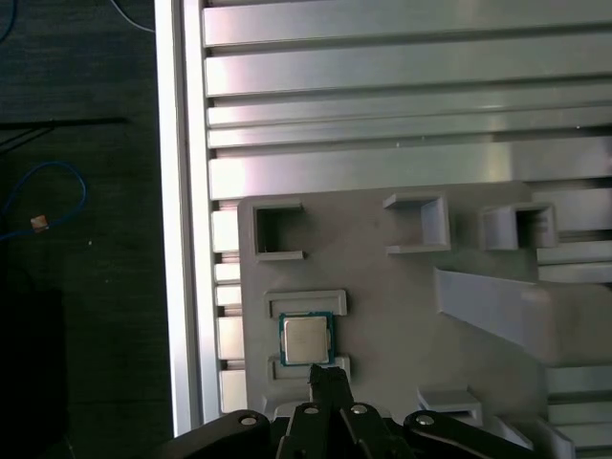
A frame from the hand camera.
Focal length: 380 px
### Distance of the spot at pixel x=556, y=306 from the lens?
0.136 m

### Which is further off, the spot at pixel x=428, y=84 or the spot at pixel x=60, y=75?
the spot at pixel x=60, y=75

### Depth estimate for the spot at pixel x=71, y=200, please.
1.153 m

### Depth of the spot at pixel x=76, y=420 from the viewer?
1.115 m

### What distance separates the spot at pixel x=326, y=210 from the camera?
0.279 m

### What's the distance to the spot at pixel x=264, y=298 from the camera position?
0.266 m

